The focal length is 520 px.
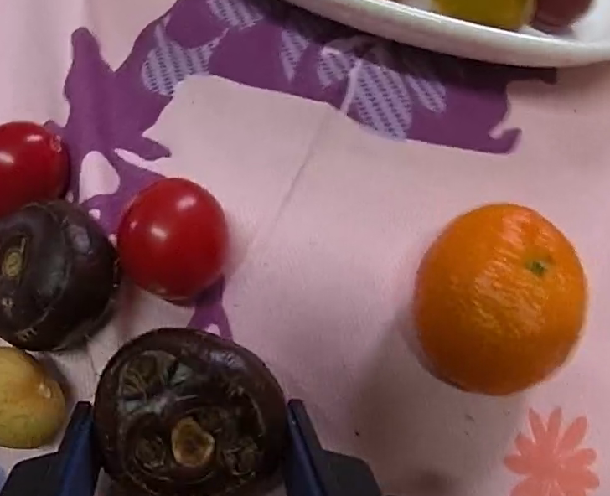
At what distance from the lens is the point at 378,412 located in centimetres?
12.9

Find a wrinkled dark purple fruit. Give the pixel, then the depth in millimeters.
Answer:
(190, 417), 99 millimeters

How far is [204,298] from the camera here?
13.6 cm

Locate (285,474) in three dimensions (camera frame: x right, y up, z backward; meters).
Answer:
(-0.003, -0.051, -0.108)

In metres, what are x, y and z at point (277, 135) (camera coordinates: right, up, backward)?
(-0.008, 0.035, -0.160)

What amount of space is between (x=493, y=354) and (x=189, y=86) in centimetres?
12.6

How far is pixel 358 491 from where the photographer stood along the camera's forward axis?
0.279 feet

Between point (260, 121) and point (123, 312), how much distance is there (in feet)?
0.242

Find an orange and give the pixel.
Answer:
(501,297)

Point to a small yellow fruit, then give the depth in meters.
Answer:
[11, 396], 0.102 meters

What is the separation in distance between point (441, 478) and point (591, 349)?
0.063 m

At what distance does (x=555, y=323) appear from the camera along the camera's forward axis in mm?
108

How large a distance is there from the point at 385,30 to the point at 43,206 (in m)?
0.120

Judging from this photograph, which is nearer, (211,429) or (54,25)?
(211,429)

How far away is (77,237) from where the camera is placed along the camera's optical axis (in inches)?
4.58

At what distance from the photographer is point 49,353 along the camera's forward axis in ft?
0.411

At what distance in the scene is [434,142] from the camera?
163 millimetres

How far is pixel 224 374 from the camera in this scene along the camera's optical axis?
10.5cm

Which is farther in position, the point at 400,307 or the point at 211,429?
the point at 400,307
